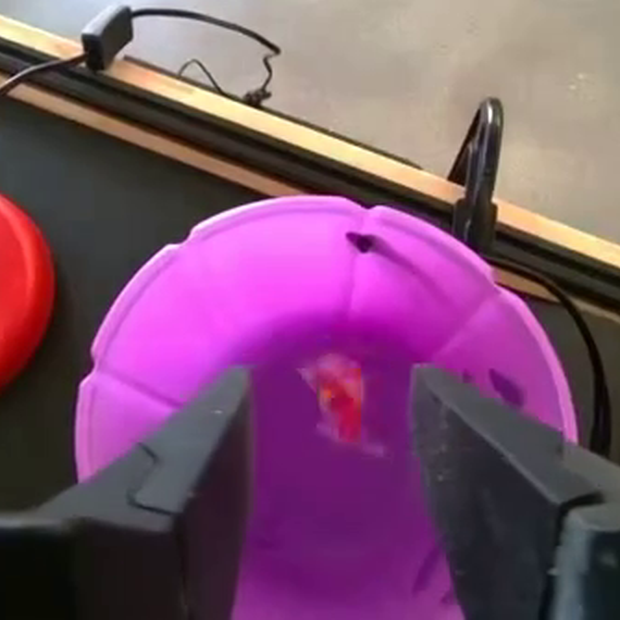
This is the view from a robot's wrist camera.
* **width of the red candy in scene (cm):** 2.7
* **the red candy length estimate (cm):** 4.8
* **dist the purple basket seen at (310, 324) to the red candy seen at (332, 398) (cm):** 4.3
